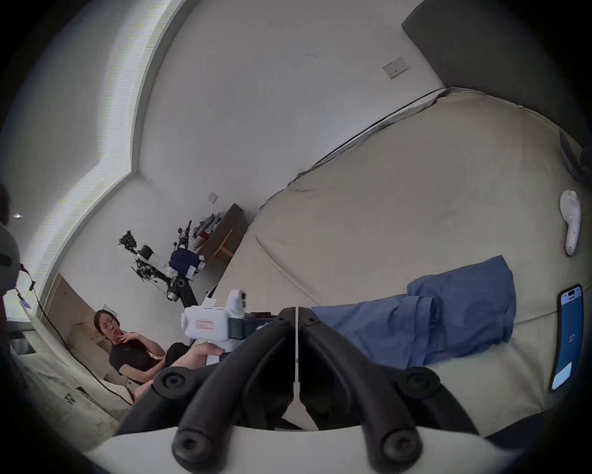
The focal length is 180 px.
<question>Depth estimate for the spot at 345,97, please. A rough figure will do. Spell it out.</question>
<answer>ninety-two centimetres</answer>
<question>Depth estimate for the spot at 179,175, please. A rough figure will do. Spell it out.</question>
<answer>one hundred eighty-one centimetres</answer>
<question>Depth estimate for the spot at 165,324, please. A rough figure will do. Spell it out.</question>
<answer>one hundred sixty-four centimetres</answer>
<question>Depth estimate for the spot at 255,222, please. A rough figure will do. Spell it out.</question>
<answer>one hundred fifty-seven centimetres</answer>
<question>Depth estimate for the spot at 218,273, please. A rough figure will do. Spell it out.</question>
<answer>one hundred ninety-seven centimetres</answer>
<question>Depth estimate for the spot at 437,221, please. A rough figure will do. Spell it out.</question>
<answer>thirty centimetres</answer>
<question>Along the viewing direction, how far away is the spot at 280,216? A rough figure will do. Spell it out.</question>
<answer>one hundred thirteen centimetres</answer>
